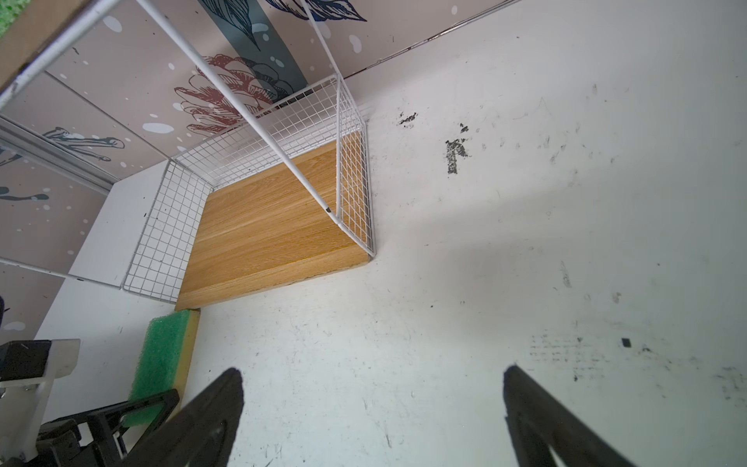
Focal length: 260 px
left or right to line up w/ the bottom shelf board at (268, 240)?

Left.

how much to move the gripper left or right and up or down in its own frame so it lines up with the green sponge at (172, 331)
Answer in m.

Left: 0.254 m / down: 0.173 m.

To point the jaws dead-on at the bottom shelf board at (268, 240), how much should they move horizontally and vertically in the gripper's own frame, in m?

Left: 0.132 m / down: 0.079 m.

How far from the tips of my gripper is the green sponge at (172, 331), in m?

Approx. 0.360 m.

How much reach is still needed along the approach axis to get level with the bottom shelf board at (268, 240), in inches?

Approx. 9.5 in.

